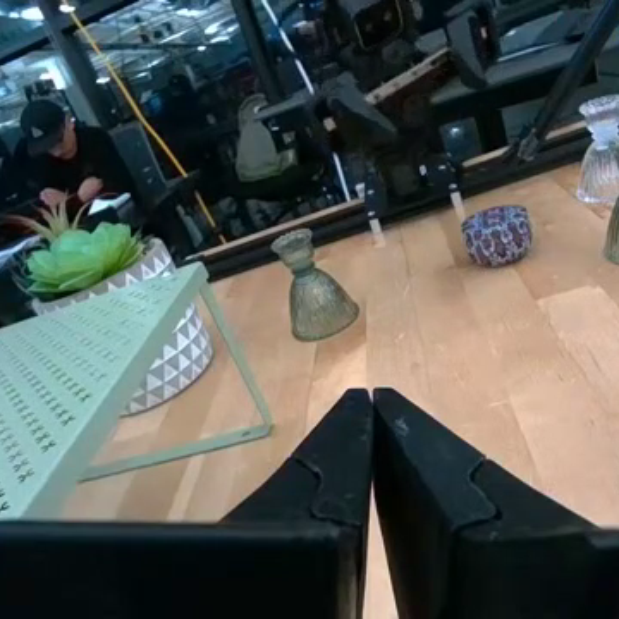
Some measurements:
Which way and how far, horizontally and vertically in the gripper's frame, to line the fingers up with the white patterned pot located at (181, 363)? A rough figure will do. 14 centimetres to the left; 17 centimetres down.
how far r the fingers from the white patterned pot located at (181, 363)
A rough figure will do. 44 centimetres.
